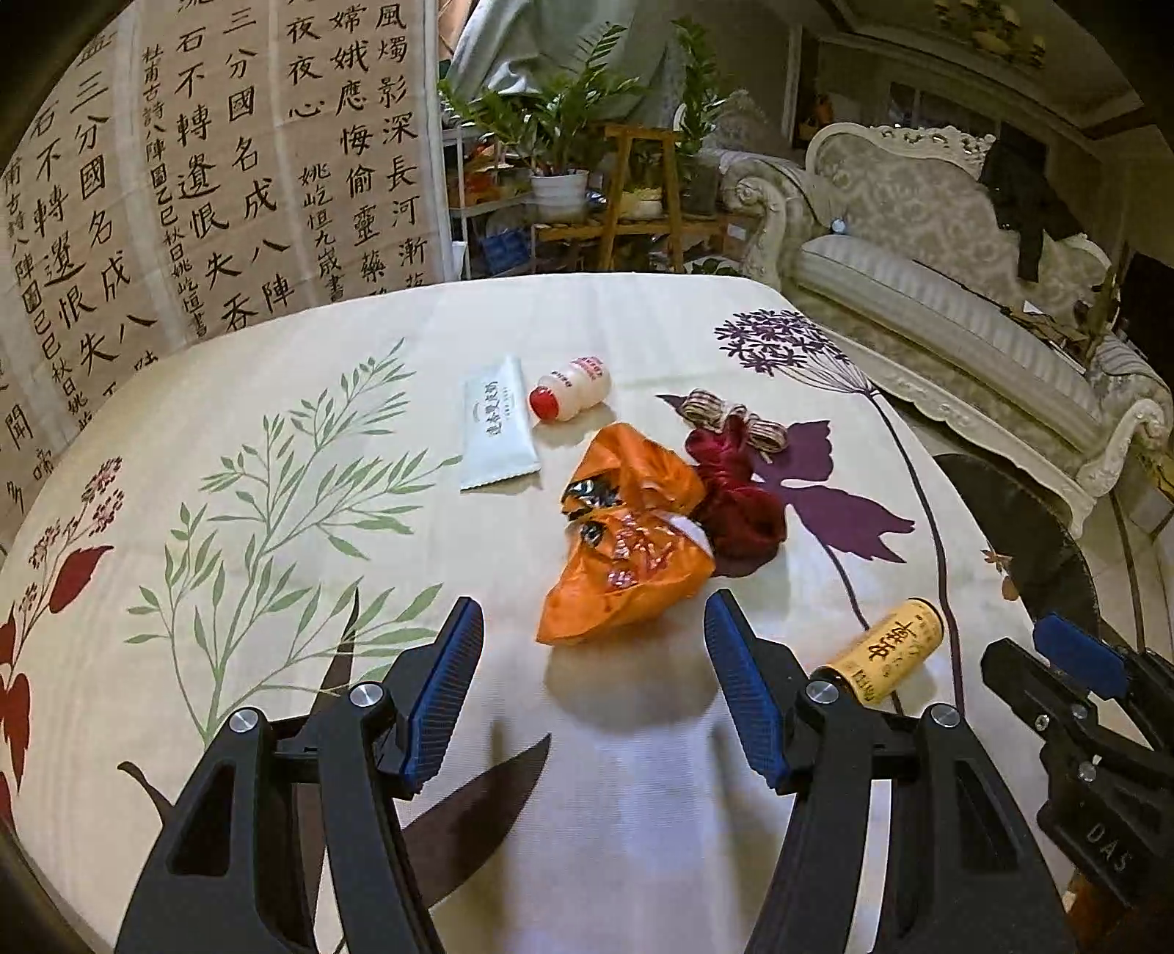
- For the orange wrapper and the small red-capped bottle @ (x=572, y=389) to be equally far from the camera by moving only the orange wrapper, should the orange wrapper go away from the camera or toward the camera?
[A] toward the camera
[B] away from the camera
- [B]
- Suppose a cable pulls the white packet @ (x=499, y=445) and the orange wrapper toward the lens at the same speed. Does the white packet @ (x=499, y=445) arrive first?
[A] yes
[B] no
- [B]
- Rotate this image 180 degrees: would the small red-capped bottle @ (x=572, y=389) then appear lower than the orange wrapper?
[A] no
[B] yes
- [B]
